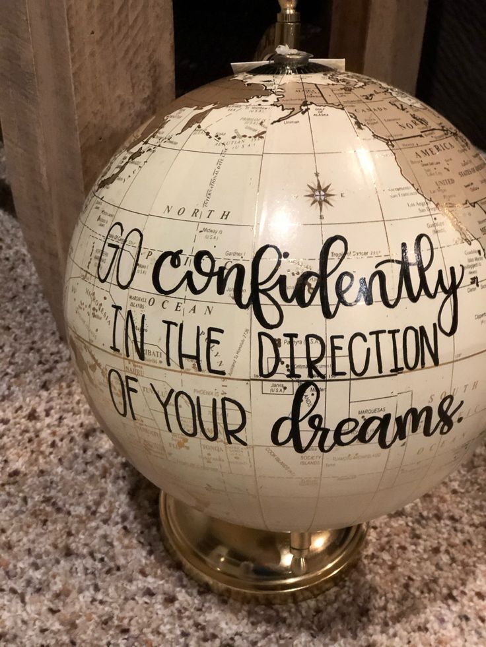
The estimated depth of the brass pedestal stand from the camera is 54.4 cm.
